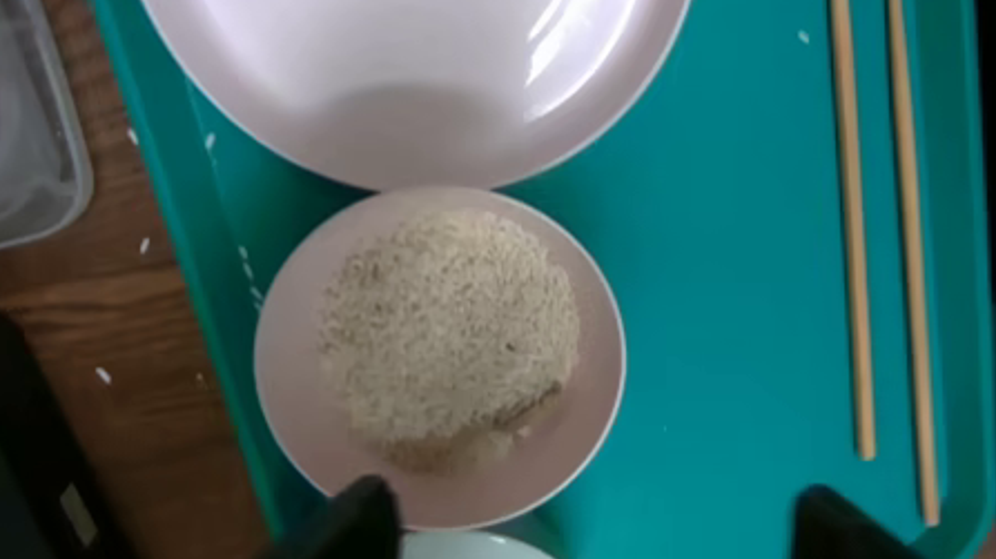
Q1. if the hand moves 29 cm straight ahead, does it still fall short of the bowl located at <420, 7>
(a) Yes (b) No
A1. (b) No

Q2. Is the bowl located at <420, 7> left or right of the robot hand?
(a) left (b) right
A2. (a) left

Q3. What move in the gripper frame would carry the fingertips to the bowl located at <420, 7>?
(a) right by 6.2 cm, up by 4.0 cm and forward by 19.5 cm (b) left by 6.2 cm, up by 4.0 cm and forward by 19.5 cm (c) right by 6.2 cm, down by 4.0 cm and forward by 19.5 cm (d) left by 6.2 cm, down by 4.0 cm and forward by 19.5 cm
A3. (b) left by 6.2 cm, up by 4.0 cm and forward by 19.5 cm

